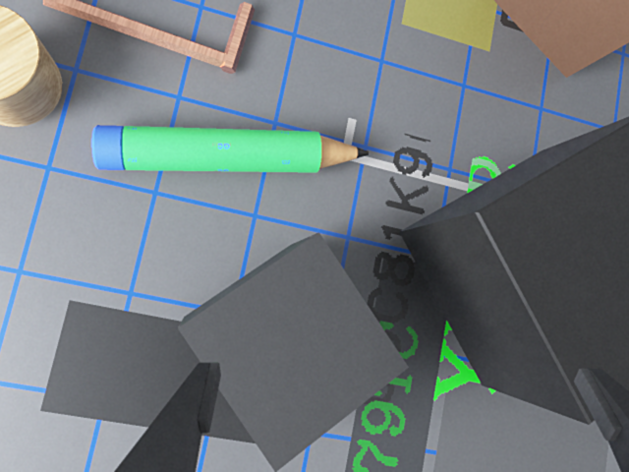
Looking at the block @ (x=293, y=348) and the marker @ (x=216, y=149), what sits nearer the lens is the block.
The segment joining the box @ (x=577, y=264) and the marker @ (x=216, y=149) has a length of 5.6 in.
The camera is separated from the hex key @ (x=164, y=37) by 8.4 in.
